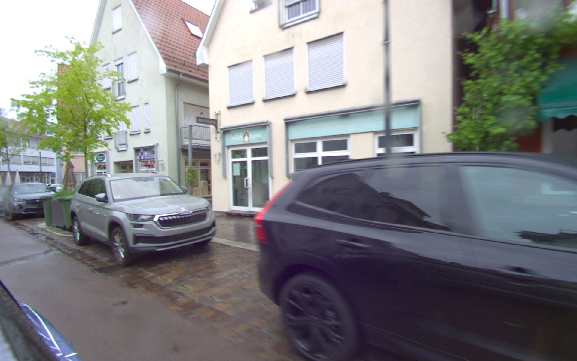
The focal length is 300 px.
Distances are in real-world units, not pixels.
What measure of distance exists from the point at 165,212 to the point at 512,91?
6.39 metres

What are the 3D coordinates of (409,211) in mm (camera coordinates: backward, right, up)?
(-2425, 1016, -254)

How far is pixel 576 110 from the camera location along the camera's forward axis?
441cm

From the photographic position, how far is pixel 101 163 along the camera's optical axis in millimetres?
18140

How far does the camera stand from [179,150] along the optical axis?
14957 millimetres

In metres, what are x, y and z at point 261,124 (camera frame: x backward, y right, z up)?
(-9.63, -0.73, 1.71)

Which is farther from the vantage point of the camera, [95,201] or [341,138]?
[341,138]

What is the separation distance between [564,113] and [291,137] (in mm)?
6219

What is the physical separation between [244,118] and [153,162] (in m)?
7.67

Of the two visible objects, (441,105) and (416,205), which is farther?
(441,105)

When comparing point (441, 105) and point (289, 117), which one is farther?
point (289, 117)

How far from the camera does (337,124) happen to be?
8361 millimetres

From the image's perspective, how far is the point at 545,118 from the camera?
4.60 m

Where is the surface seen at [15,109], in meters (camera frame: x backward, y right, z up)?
(-8.41, -7.54, 1.91)

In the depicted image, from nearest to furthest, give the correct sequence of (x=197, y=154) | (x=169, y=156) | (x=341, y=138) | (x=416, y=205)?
(x=416, y=205)
(x=341, y=138)
(x=169, y=156)
(x=197, y=154)

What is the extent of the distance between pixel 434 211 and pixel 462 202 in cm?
20

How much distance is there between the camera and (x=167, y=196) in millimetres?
6195

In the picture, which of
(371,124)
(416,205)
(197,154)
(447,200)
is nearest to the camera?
(447,200)

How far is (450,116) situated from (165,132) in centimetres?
1219

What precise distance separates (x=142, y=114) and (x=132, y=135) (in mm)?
1307

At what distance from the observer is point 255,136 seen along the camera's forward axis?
9.96m

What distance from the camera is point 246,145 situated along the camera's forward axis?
1038 centimetres

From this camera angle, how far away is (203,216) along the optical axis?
18.7 feet
